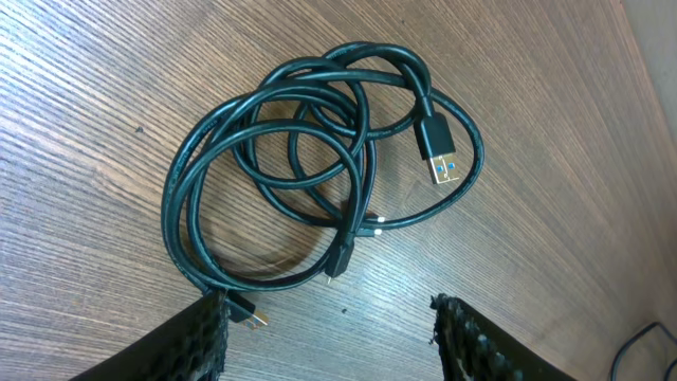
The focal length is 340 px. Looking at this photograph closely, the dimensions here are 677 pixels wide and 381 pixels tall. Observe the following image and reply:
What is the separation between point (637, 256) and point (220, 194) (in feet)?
1.86

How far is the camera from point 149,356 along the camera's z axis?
0.06m

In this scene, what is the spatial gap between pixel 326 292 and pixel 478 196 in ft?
0.49

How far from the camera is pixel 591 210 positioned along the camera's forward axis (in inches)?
15.13

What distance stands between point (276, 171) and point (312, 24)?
0.275ft

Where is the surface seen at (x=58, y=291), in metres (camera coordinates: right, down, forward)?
(-0.126, 0.045, 0.152)

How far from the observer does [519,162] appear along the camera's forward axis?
11.94 inches

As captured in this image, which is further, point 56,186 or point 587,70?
point 587,70

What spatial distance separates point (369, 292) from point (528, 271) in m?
0.20

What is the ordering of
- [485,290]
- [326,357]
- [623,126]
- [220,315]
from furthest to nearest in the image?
[623,126] > [485,290] > [326,357] > [220,315]

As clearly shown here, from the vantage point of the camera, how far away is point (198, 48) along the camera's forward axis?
0.16 m

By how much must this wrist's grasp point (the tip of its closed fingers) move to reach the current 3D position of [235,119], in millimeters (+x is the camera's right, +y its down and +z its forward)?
(-41, -63, 42)

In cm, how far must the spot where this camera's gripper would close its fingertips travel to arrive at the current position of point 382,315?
17.1

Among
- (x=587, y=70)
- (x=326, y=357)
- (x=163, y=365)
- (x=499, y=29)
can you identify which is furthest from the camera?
(x=587, y=70)

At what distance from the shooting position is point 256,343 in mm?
205

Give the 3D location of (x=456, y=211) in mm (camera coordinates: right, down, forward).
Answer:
(93, 15, 272)

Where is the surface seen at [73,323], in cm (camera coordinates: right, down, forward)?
(-12.3, 6.1, 15.7)

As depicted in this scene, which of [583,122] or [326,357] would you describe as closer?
[326,357]

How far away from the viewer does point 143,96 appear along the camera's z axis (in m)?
0.16

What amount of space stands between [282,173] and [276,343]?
0.349 ft

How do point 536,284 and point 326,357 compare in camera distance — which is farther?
point 536,284

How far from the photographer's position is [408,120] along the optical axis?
16.8cm

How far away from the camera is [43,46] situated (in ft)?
0.45

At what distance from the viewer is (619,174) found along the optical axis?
0.40m

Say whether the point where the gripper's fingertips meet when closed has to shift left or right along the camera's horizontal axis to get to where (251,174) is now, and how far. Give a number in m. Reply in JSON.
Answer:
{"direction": "left", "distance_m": 0.042}

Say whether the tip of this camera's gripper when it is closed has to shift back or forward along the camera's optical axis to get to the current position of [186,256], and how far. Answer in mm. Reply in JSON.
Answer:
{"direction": "forward", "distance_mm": 63}

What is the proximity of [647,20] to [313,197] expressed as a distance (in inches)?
16.13
